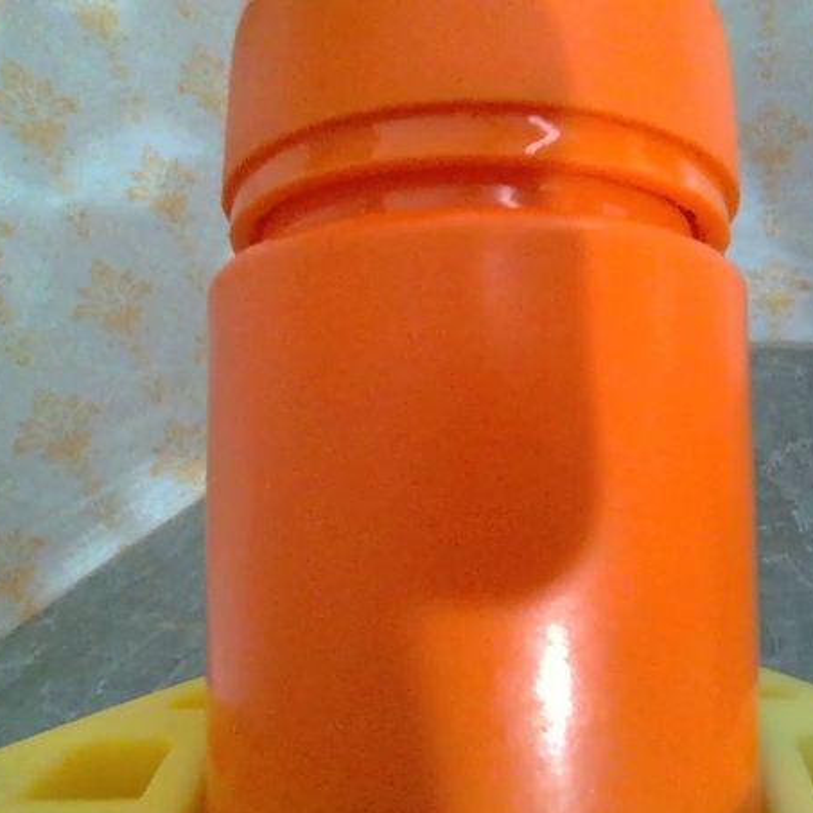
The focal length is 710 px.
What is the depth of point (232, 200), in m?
0.061
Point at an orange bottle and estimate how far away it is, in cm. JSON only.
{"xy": [480, 501], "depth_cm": 4.8}
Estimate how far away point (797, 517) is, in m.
0.381
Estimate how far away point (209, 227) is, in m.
0.551
